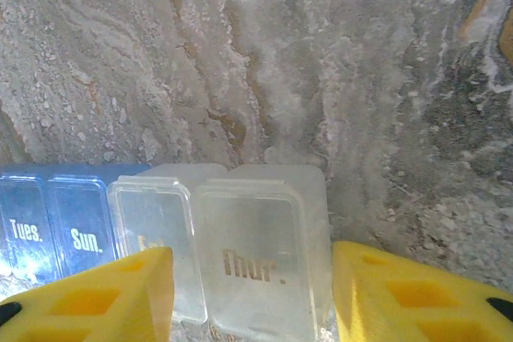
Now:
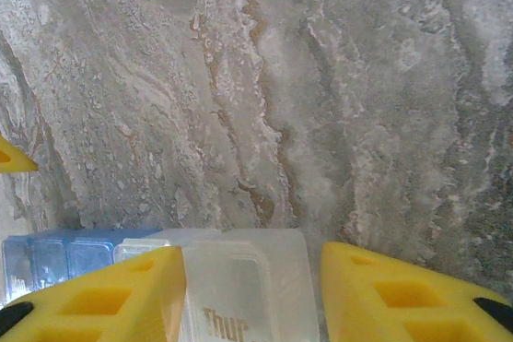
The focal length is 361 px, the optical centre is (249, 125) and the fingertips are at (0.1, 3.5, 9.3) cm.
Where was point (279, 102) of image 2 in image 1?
[246, 27]
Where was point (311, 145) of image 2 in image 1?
[279, 64]
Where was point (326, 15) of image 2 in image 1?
out of view
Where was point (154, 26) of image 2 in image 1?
out of view
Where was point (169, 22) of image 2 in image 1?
out of view
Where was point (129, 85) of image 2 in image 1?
[86, 30]
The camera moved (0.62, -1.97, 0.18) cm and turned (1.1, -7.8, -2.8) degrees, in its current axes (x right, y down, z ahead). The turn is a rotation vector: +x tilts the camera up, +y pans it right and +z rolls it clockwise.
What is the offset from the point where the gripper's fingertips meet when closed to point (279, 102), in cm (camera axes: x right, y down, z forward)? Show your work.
Match in image 1: (246, 27)
Lens distortion: small
Corrected for the turn = (246, 27) rotated by (-1.1, 7.8, 2.8) degrees = (300, 35)
Disparity in y = 35 − 102 = -67 px
Pixels from centre = 35 − 125 = -90 px
Depth = (focal length × move down − pixels from centre × move ahead) ÷ disparity = (361 × (-1.97) − (-90) × 0.18) ÷ (-67) = (-711.17 − (-16.2)) ÷ (-67) = -694.97 ÷ (-67) = 10.4 cm
Right of the camera = (x − centre x) × depth ÷ focal length = (279 − 249) × 10.4 ÷ 361 = 0.9 cm
Down from the camera = (y − centre y) × depth ÷ focal length = (102 − 125) × 10.4 ÷ 361 = -0.7 cm
From the fingertips = (right, down, depth) − fingertips = (0.9, -0.7, 10.4) − (0.1, 3.5, 9.3) = (0.8, -4.2, 1.1) cm
Between the fingers? no
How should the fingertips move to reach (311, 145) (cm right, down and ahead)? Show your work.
Match in image 1: (279, 64)
Lens distortion: small
Corrected for the turn = (279, 64) rotated by (-1.1, 7.8, 2.8) degrees = (332, 73)
Disparity in y = 73 − 145 = -72 px
Pixels from centre = 73 − 125 = -52 px
Depth = (focal length × move down − pixels from centre × move ahead) ÷ disparity = (361 × (-1.97) − (-52) × 0.18) ÷ (-72) = (-711.17 − (-9.36)) ÷ (-72) = -701.81 ÷ (-72) = 9.7 cm
Right of the camera = (x − centre x) × depth ÷ focal length = (311 − 249) × 9.7 ÷ 361 = 1.7 cm
Down from the camera = (y − centre y) × depth ÷ focal length = (145 − 125) × 9.7 ÷ 361 = 0.5 cm
From the fingertips = (right, down, depth) − fingertips = (1.7, 0.5, 9.7) − (0.1, 3.5, 9.3) = (1.6, -3.0, 0.4) cm
Between the fingers? no
